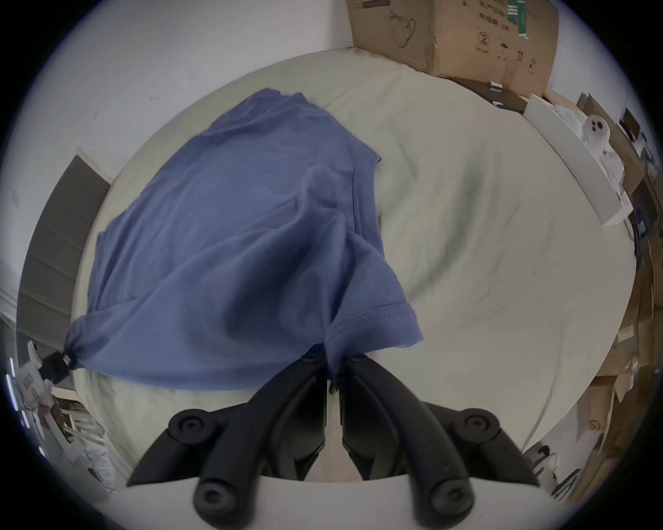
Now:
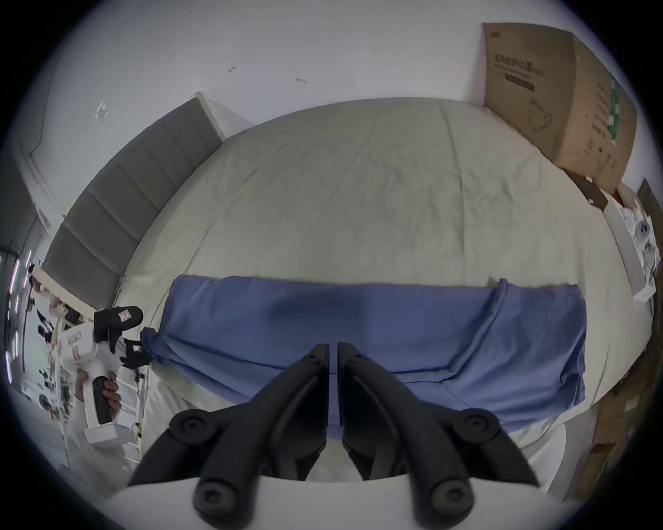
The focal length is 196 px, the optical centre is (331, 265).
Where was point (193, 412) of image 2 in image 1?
on the gripper
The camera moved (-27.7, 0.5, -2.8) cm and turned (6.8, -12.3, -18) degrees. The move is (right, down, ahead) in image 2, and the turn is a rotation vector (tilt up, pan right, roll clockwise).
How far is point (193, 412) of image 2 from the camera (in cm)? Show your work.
Same point in image 1: it moves with the camera, so can't triangulate
Depth ≈ 4.5 cm
